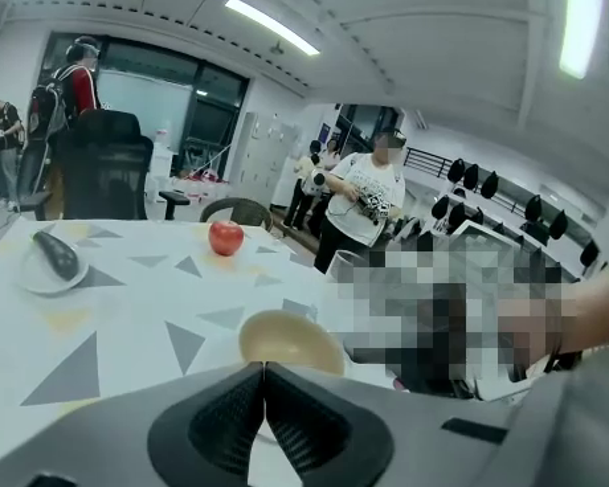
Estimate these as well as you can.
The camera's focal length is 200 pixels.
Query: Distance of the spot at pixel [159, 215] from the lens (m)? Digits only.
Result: 2.19
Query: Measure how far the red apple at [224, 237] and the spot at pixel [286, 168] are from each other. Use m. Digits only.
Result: 3.75
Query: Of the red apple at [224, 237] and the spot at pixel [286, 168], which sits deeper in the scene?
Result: spot at pixel [286, 168]
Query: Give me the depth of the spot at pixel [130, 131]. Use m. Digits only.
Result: 0.72
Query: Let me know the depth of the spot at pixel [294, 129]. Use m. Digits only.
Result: 3.63
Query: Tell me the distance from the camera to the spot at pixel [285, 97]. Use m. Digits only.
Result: 3.50
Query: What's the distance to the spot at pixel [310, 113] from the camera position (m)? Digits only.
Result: 3.98
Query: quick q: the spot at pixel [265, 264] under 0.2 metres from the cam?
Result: no
